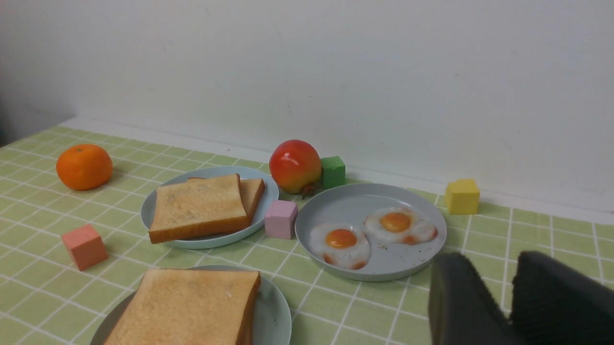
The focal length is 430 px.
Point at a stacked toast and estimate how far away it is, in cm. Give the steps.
Location: (184, 306)
Endpoints: (126, 306), (254, 306)
Span in pixels = 254 - 126 = 128 px
Actual span ~ 11.7 cm
Depth = focal length * actual span / span in pixels = 430 * 11.7 / 128 = 39.3 cm
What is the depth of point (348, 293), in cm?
46.8
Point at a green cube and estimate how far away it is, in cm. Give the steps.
Location: (332, 171)
Endpoints: (322, 173), (345, 171)
Span in pixels = sqrt((345 - 322)**2 + (173 - 171)**2) = 23 px
Actual span ~ 3.5 cm
Depth = focal length * actual span / span in pixels = 430 * 3.5 / 23 = 65.4 cm
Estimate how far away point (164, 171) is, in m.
0.720
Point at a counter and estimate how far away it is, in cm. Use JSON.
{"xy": [552, 239], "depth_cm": 52.8}
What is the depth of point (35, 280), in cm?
50.9
